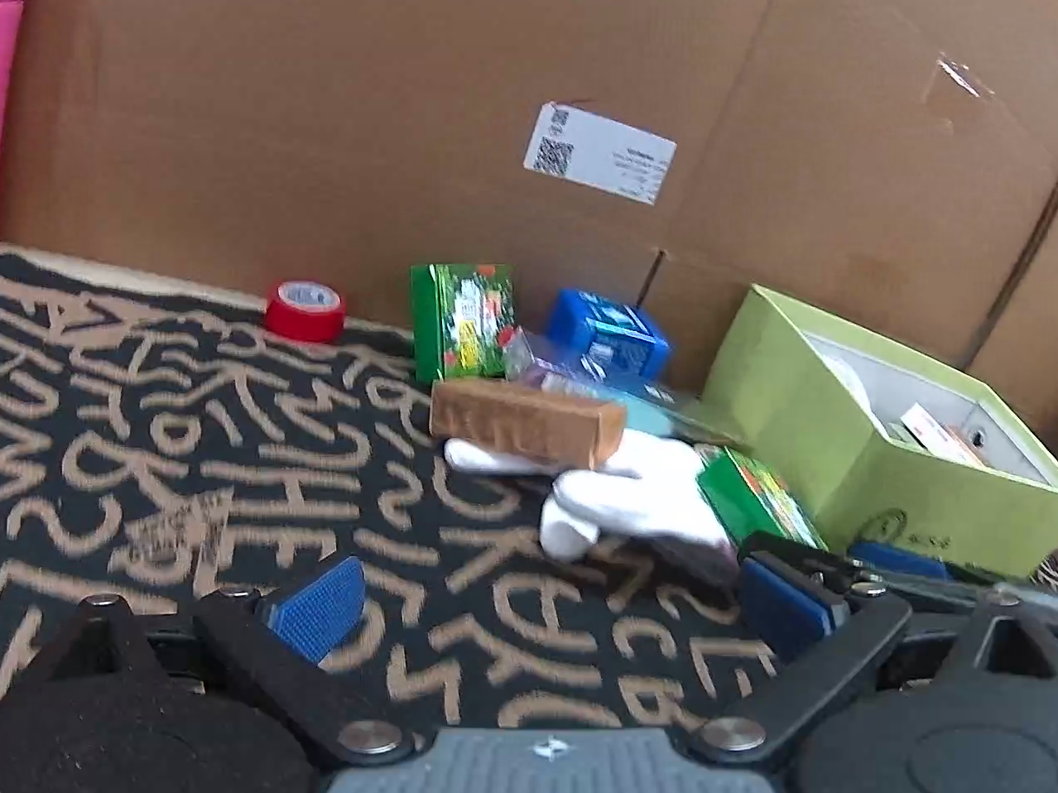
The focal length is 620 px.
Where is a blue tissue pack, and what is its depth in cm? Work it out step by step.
Location: (610, 334)
Opposite edges: (550, 315), (667, 357)
Span in pixels = √((667 - 550)² + (357 - 315)²) = 124 px
Actual span ≈ 7.2 cm
Depth = focal length × actual span / span in pixels = 620 × 7.2 / 124 = 36.0 cm
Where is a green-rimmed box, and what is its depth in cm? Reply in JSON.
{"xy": [863, 487], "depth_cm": 26.5}
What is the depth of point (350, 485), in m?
0.236
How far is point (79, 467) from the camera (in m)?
0.180
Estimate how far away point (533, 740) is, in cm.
6.2
